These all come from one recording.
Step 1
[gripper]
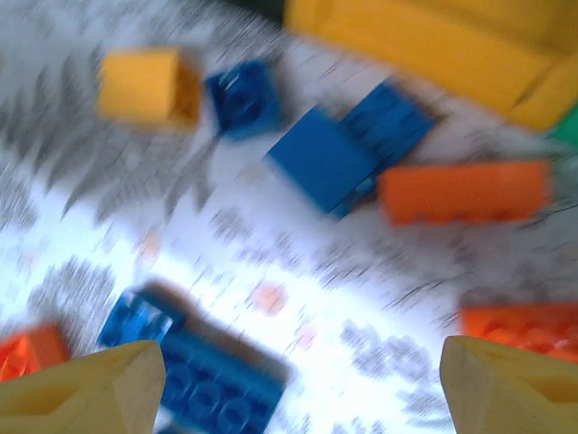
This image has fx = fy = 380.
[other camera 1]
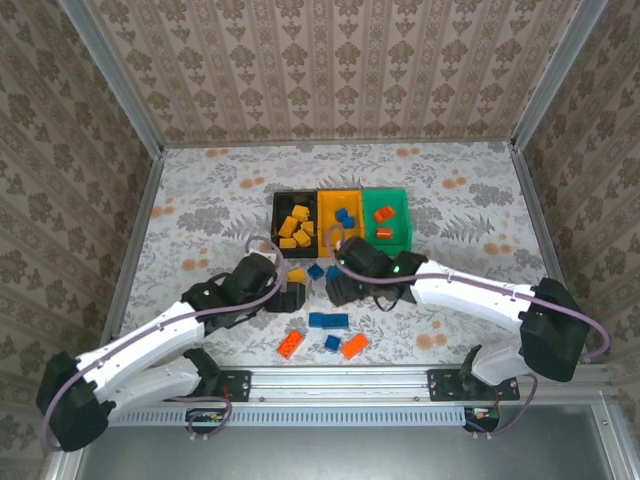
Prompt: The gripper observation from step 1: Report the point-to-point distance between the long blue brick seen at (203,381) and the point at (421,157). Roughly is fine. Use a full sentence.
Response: The straight-line distance between the long blue brick seen at (203,381) and the point at (421,157) is 15 centimeters.

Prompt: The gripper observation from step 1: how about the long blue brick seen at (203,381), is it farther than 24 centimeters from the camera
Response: No.

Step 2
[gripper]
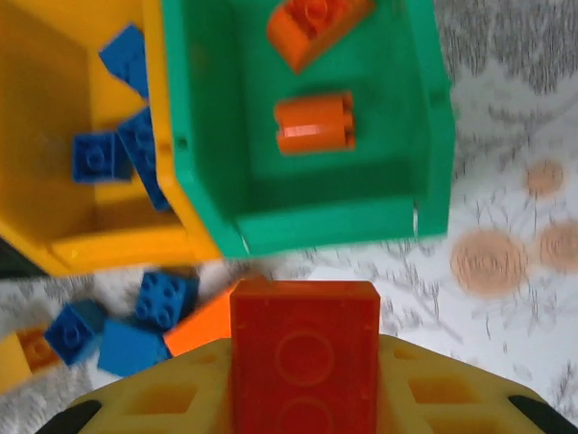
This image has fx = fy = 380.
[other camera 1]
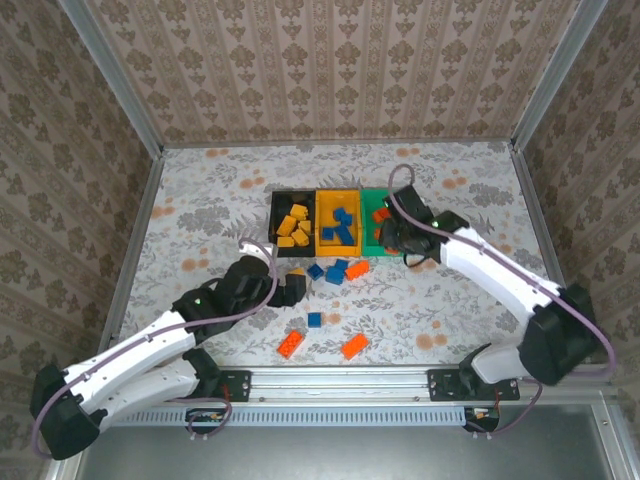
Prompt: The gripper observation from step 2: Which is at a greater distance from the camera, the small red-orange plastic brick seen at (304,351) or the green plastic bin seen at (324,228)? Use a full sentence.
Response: From the camera's viewpoint, the farther of the small red-orange plastic brick seen at (304,351) and the green plastic bin seen at (324,228) is the green plastic bin.

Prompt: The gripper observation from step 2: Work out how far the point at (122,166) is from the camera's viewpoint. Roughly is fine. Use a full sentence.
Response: The point at (122,166) is at a depth of 25 centimeters.

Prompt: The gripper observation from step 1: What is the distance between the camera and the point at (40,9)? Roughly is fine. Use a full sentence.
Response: From where the picture was taken, the point at (40,9) is about 23 centimeters away.

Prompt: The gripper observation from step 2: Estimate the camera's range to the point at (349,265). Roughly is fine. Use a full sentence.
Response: The z-distance from the camera to the point at (349,265) is 23 centimeters.

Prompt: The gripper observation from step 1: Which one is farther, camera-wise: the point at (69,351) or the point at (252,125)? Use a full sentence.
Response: Of the point at (69,351) and the point at (252,125), the camera is farther from the point at (69,351).

